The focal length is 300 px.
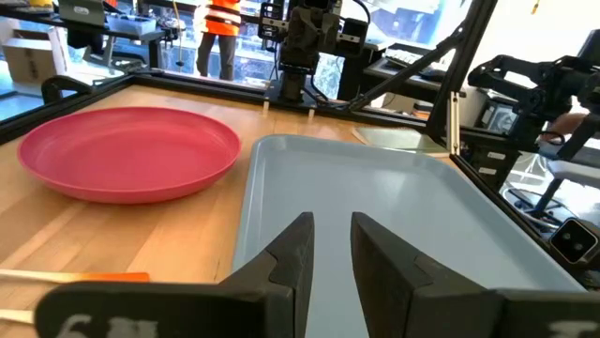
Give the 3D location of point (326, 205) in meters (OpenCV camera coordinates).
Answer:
(0.032, 0.044, 0.402)

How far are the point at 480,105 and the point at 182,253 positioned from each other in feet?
9.597

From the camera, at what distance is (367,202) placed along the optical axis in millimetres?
428

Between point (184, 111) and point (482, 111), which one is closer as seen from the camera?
point (184, 111)

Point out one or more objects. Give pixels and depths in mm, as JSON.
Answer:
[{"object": "table", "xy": [192, 225], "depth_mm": 325}]

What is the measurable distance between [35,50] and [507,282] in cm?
346.9

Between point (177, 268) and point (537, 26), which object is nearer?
point (177, 268)

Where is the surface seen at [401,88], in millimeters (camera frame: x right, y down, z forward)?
(331, -278, 1011)

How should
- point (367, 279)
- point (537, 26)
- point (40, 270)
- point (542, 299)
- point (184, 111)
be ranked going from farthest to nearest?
point (537, 26), point (184, 111), point (40, 270), point (367, 279), point (542, 299)

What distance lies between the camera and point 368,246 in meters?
0.081

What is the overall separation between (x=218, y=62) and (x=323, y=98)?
2.664 metres

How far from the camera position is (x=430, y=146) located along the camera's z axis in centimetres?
68.5

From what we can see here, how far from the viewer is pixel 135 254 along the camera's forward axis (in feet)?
0.910

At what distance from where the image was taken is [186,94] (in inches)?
27.65

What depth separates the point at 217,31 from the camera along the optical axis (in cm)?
300.8

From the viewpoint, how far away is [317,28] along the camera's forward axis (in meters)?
0.514

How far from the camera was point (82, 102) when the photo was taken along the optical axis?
0.533 meters

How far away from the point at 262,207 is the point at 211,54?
3.093 metres
